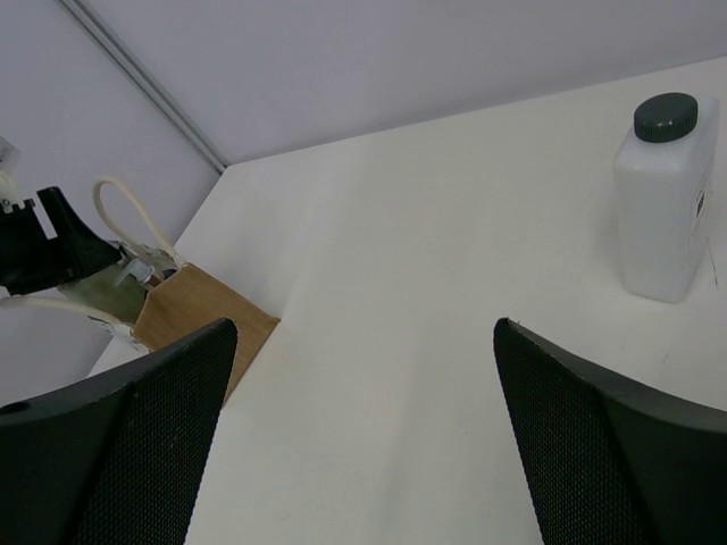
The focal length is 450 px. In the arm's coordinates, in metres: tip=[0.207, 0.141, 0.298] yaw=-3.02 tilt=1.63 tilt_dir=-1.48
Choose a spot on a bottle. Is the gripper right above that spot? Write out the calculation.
Bottle: pixel (665, 158)
Going straight down, the gripper lands at: (549, 522)
Offset right in the picture ~ 0.150 m
Offset up in the picture ~ 0.157 m
Picture right, in the arm's axes = (cos(yaw), sin(yaw)) = (cos(-3.02), sin(-3.02)) = (-0.993, -0.121)
Picture up, in the arm's axes = (-sin(yaw), cos(yaw)) = (0.121, -0.993)
Move = offset right * picture right + offset up * picture up = 0.150 * (-0.993, -0.121) + 0.157 * (0.121, -0.993) = (-0.130, -0.174) m
Goal = tip + move = (0.207, 0.141) + (-0.130, -0.174) = (0.077, -0.033) m
Length of the move = sqrt((-0.130)**2 + (-0.174)**2) = 0.217 m
Lined up (within 0.02 m)? 0.217 >= 0.02, so no
